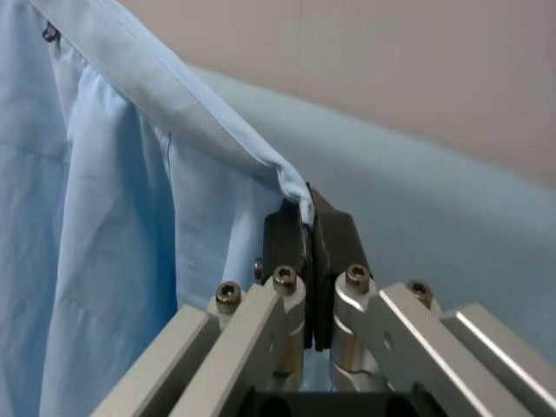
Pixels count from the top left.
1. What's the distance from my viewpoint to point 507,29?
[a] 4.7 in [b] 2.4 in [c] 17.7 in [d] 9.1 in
[c]
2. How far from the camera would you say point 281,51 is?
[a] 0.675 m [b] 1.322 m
[a]
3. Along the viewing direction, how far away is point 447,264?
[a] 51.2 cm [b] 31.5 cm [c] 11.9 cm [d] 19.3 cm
[a]
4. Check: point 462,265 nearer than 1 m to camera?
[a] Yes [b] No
[a]
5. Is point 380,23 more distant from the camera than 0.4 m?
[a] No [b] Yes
[b]
